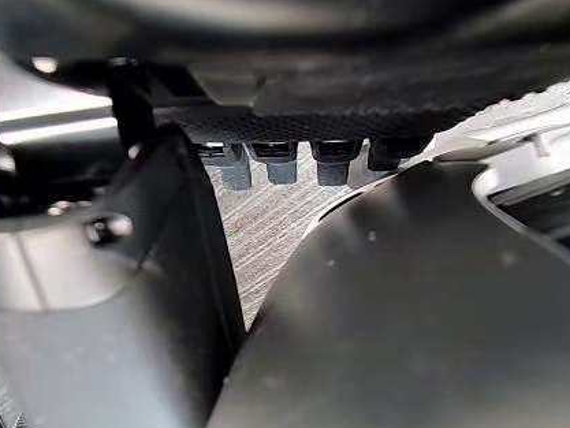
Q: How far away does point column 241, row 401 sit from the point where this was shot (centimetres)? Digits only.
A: 6.1
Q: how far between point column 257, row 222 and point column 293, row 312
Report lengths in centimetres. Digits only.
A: 65.3
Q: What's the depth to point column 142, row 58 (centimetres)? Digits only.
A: 5.4
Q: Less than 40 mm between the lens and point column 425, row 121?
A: no
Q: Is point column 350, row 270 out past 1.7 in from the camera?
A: yes
